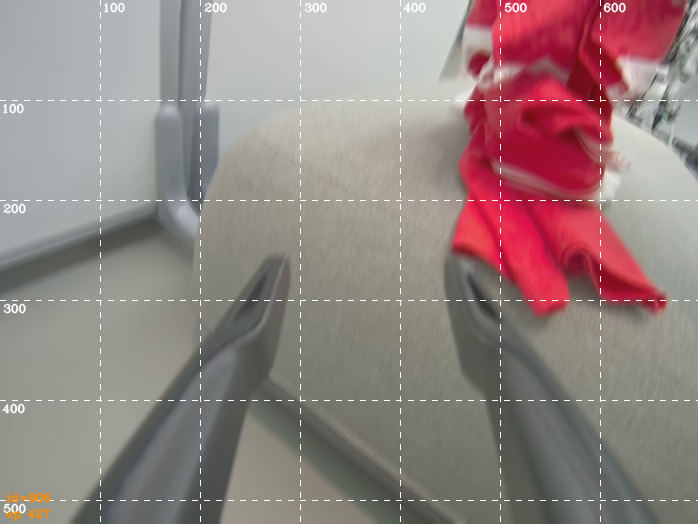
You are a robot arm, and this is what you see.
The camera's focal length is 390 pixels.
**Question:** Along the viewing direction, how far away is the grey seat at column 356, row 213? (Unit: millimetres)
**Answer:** 297

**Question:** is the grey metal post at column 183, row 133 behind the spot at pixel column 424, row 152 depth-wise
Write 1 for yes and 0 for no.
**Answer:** 1

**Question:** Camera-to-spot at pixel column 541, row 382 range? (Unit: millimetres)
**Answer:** 69

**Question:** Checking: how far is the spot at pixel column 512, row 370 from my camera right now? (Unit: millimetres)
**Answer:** 72

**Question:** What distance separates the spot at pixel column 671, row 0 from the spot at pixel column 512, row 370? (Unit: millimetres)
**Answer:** 304

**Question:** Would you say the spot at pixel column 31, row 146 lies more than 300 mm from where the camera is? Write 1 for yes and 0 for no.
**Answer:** 1

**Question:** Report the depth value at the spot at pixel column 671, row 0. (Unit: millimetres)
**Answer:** 231

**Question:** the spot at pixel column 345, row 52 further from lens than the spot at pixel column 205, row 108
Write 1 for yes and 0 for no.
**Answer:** 1

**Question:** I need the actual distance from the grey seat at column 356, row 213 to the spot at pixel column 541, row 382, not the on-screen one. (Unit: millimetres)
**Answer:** 237

